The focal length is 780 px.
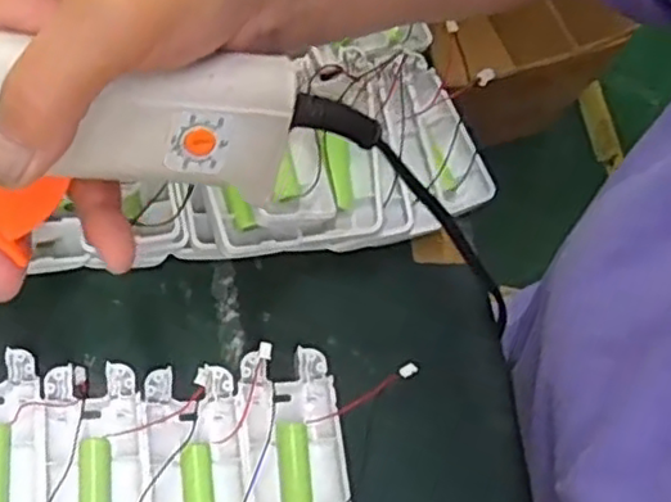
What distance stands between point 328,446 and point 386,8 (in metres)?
0.192

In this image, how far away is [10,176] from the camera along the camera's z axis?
7.78 inches

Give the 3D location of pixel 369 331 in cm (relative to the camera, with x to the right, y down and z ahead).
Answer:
(1.6, 4.0, 39.2)

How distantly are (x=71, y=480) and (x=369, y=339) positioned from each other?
15.7 cm

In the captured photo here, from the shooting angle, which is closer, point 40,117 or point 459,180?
point 40,117

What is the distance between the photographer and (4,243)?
0.784 feet

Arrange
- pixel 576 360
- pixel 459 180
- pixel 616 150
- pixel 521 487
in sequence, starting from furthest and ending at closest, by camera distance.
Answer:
pixel 616 150
pixel 459 180
pixel 521 487
pixel 576 360

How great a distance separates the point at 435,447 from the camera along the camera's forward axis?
374mm

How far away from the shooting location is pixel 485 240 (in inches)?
51.51

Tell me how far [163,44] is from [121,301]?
20.1 cm

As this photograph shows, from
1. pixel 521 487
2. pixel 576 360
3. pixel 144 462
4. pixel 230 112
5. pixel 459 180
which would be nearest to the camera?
pixel 230 112

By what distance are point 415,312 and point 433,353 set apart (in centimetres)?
2.2

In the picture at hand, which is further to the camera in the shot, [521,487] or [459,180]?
[459,180]

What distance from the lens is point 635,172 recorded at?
0.314m

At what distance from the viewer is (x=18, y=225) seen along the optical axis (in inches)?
9.45

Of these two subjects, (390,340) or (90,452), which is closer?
(90,452)

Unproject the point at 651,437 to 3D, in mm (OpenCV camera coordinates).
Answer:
(98, 59, 265)

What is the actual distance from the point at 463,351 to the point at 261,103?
0.211 m

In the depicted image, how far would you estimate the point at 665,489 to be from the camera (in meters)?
0.257

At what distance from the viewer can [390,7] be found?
0.288m

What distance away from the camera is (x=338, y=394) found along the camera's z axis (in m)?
0.372

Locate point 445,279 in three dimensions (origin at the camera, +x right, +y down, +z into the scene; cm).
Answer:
(5.4, 1.4, 40.6)

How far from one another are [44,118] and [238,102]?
55 mm
